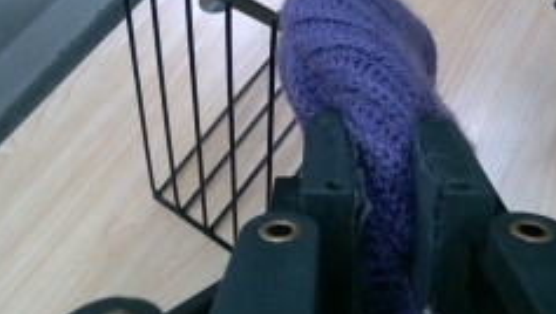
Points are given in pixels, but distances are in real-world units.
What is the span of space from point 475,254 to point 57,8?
1688mm

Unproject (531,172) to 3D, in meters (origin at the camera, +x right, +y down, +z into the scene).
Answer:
(0.183, 0.011, 0.354)

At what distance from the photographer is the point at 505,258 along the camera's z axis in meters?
0.06

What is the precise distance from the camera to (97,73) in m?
0.52

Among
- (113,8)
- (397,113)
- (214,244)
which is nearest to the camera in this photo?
(397,113)

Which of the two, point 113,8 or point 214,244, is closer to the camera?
point 214,244

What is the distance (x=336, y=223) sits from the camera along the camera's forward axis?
0.257 ft

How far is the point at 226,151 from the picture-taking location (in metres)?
0.43

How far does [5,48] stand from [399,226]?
167.2cm

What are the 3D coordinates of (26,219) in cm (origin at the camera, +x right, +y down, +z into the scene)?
(-21.4, 5.2, 45.8)

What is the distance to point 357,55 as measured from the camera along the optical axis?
0.12m

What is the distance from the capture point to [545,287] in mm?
58

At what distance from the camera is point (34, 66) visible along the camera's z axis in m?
1.45

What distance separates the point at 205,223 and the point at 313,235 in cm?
33.4

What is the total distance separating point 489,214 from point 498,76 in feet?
1.19

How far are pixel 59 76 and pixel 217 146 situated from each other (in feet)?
3.68

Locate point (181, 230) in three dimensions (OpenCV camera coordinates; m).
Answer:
(-0.074, 0.057, 0.411)

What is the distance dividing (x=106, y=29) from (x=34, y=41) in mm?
226

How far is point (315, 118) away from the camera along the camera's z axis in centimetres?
10.4

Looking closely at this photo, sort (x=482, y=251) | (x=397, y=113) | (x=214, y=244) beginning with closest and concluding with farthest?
(x=482, y=251) < (x=397, y=113) < (x=214, y=244)

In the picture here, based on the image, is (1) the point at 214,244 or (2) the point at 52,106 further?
(2) the point at 52,106

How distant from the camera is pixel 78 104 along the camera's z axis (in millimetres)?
510

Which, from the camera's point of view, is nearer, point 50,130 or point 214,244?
point 214,244
